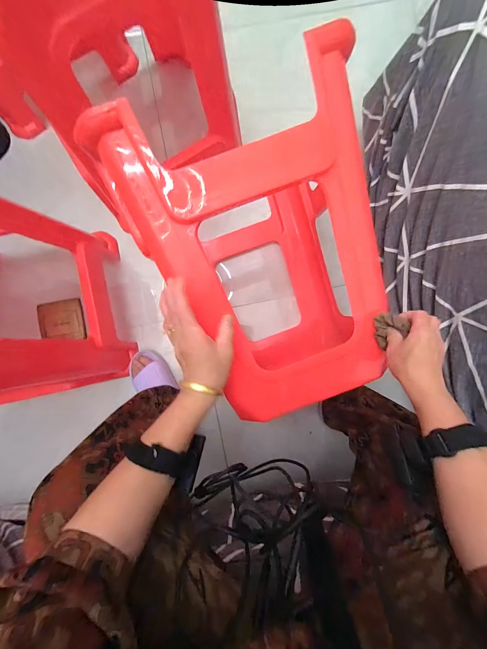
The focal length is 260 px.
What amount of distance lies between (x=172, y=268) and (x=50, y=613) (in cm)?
35.8

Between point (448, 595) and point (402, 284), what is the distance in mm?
539

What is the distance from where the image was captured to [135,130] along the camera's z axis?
1.079 feet

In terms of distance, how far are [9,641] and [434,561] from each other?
1.209 ft

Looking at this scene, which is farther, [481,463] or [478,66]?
[478,66]

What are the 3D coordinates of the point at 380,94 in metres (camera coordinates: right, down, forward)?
(0.316, -0.529, 0.601)

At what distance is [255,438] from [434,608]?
0.504 metres

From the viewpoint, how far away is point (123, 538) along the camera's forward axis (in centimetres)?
24.8

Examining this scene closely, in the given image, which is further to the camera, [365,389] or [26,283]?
[26,283]

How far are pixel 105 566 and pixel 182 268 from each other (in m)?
0.339

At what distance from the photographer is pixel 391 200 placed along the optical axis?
23.48 inches

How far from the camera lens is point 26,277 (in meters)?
0.801

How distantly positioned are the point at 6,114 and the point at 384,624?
48.07 inches

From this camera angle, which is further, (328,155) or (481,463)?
(328,155)

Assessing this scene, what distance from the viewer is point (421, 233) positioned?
0.535 meters

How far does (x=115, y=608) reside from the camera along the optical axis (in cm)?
21.4

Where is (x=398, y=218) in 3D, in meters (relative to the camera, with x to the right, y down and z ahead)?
(0.349, -0.238, 0.588)

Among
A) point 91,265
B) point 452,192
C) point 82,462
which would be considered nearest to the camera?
point 82,462

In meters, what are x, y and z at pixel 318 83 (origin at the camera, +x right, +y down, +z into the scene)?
(0.100, -0.322, 0.348)

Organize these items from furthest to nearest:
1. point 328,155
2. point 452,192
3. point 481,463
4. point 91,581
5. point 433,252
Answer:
point 433,252
point 452,192
point 328,155
point 481,463
point 91,581

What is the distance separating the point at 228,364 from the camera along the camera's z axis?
33.2 cm

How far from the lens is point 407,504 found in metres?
0.328

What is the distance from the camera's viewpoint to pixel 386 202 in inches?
24.25
